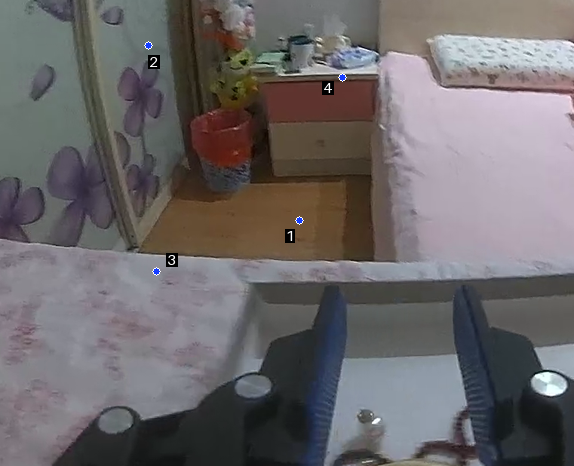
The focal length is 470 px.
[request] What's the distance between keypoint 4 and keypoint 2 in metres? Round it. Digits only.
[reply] 0.8
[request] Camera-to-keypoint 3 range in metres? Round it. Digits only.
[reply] 0.3
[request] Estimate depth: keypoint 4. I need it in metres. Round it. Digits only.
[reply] 1.7
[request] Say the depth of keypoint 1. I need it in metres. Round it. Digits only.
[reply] 1.7
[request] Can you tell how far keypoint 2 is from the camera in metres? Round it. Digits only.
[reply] 1.7
